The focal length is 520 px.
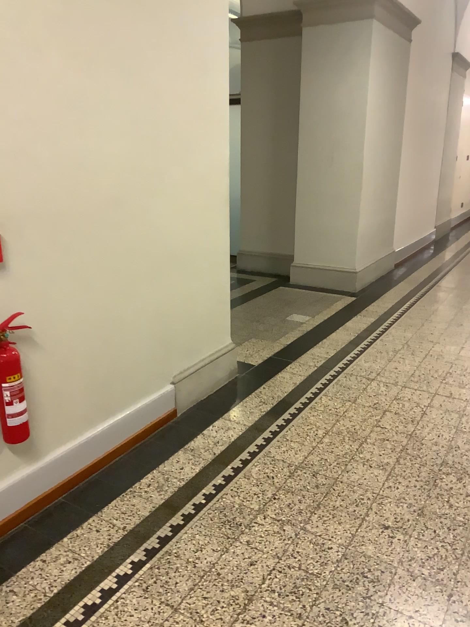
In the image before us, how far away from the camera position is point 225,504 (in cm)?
235

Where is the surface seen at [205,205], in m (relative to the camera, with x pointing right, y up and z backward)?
(-0.17, 0.62, -3.19)

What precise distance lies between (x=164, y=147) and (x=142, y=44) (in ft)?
1.61

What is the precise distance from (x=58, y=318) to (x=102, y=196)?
0.60 meters

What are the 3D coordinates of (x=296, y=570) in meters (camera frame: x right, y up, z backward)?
(0.24, -1.00, -1.97)

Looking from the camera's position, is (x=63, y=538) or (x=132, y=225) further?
(x=132, y=225)

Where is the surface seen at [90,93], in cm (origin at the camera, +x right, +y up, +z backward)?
(-63, 93, -227)

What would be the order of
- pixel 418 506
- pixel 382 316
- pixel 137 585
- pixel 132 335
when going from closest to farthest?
pixel 137 585, pixel 418 506, pixel 132 335, pixel 382 316

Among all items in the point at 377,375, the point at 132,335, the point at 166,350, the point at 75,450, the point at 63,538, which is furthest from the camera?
the point at 377,375

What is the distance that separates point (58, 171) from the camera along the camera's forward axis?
219 cm

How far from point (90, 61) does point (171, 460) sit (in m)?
1.92

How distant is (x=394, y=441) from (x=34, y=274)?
2024mm

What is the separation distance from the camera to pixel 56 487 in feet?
7.82

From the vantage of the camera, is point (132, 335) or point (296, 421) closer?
point (132, 335)

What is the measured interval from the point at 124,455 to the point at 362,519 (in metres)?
1.22

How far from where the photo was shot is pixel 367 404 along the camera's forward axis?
3250 mm

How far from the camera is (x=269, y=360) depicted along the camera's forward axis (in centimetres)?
391

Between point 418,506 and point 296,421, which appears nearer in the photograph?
point 418,506

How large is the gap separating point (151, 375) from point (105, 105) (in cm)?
143

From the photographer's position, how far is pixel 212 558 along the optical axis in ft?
6.66

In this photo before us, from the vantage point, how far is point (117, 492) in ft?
7.92

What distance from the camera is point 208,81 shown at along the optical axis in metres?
3.00

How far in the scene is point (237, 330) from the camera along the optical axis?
4.49 m
